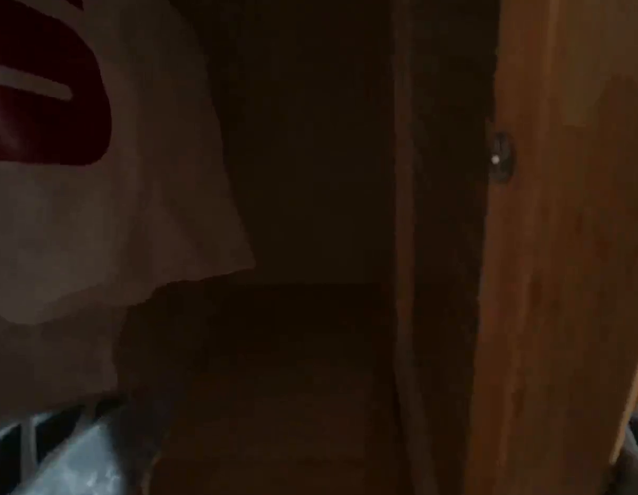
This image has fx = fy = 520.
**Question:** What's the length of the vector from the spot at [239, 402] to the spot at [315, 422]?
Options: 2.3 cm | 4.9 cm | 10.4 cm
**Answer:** 4.9 cm

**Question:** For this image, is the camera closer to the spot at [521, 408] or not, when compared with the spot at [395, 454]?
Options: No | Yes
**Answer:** Yes

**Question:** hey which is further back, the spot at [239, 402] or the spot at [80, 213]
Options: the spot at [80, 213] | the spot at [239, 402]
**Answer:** the spot at [239, 402]

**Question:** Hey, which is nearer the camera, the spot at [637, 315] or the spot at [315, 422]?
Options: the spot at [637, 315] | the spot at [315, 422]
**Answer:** the spot at [637, 315]

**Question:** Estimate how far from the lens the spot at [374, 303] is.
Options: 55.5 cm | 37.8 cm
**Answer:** 37.8 cm

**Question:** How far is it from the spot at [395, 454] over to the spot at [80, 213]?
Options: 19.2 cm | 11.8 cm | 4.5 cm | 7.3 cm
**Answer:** 19.2 cm

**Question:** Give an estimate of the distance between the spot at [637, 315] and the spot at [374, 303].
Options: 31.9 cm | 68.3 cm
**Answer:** 31.9 cm

